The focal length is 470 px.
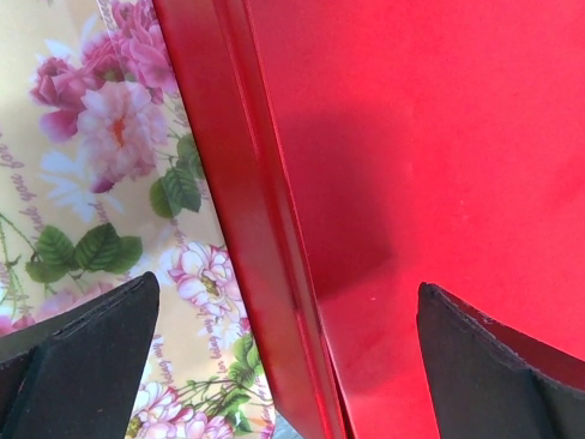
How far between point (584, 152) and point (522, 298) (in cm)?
6.3

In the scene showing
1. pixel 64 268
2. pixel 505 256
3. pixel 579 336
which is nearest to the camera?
pixel 64 268

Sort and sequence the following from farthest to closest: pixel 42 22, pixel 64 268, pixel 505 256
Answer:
pixel 505 256 > pixel 64 268 > pixel 42 22

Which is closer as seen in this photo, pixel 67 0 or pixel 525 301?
pixel 67 0

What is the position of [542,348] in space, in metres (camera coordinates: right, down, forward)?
(0.050, 0.026, 0.091)

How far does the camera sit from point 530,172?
177 millimetres

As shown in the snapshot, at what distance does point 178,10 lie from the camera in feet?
0.441

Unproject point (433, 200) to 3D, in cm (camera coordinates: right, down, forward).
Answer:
(5.0, -0.6, 16.4)

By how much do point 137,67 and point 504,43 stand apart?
0.412 feet

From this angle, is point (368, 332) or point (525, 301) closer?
point (368, 332)

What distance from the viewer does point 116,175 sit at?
0.160 metres

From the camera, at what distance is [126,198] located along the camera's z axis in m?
0.164

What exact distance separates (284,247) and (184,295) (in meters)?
0.067

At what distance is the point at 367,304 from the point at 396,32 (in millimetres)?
89

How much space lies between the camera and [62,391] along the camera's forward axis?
0.306ft

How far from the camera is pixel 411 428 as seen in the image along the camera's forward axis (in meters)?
0.175

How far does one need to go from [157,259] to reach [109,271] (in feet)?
0.058

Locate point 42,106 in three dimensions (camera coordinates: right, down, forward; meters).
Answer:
(-0.074, -0.034, 0.142)

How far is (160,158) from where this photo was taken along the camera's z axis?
0.544 feet

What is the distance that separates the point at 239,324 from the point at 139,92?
98 millimetres

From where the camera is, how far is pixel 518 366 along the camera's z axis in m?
0.081

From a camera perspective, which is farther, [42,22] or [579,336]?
[579,336]

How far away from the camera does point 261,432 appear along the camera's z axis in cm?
22.2
